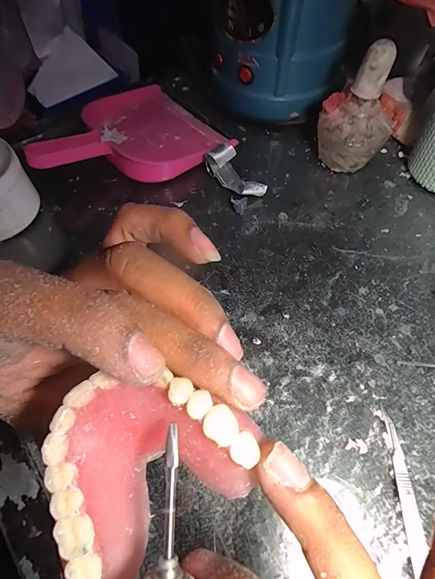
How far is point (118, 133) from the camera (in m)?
0.360
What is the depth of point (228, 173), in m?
0.352
